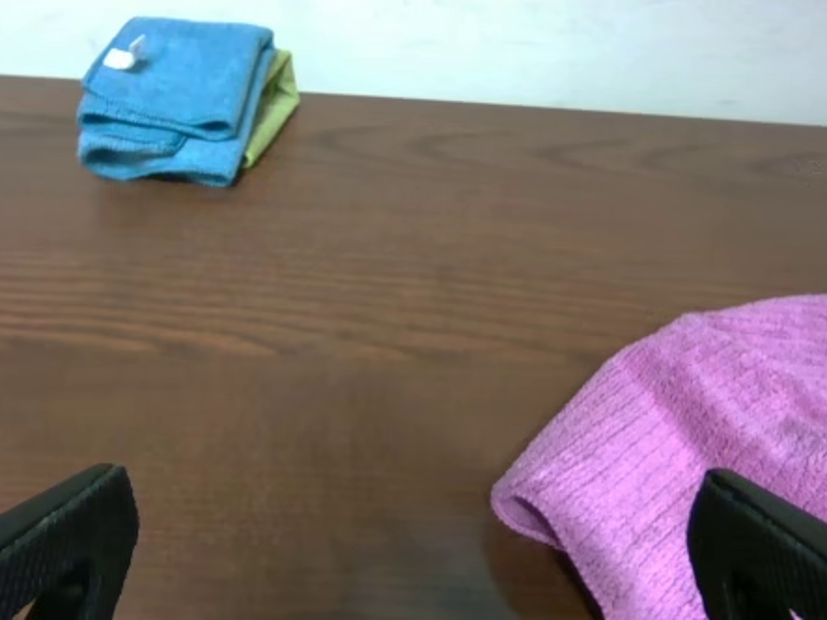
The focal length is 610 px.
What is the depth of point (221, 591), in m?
0.230
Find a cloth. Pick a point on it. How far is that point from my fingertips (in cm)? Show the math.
Where the fingertips would meet: pixel (401, 500), depth ≈ 9.5 cm
Cloth: pixel (168, 109), depth ≈ 43.4 cm
Forward = object depth − fingertip depth = 43.4 − 9.5 = 33.9 cm
Right of the fingertips ≈ -17.0 cm
Down from the fingertips ≈ -16.0 cm
Straight-line distance = √(forward² + right² + down²) = √(33.9² + (-17.0)² + (-16.0)²) = 41.2 cm
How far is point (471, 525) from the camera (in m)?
0.258
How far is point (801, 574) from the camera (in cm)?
6.9
